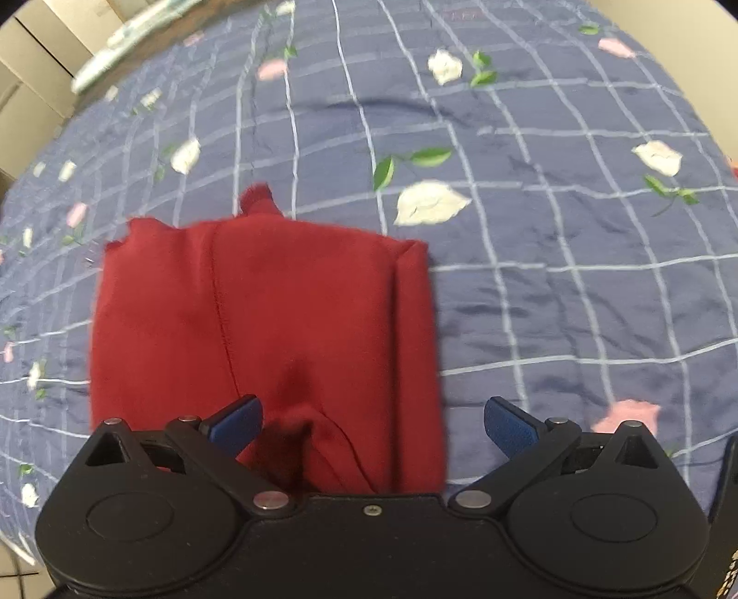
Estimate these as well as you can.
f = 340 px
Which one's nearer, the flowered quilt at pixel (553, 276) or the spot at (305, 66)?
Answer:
Looking at the flowered quilt at pixel (553, 276) and the spot at (305, 66), the camera sits closer to the flowered quilt at pixel (553, 276).
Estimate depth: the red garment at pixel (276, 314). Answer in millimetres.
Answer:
The red garment at pixel (276, 314) appears at a camera distance of 191 mm.
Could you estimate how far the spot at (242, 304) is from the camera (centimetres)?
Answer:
The camera is separated from the spot at (242, 304) by 19.5 cm.
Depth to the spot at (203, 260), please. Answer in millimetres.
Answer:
The z-distance from the camera to the spot at (203, 260) is 203 mm.
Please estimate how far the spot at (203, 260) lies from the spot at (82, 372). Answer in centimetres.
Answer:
The vector from the spot at (203, 260) to the spot at (82, 372) has a length of 26.2 cm.
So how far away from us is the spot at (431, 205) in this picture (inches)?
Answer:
The spot at (431, 205) appears at a camera distance of 9.4 in.
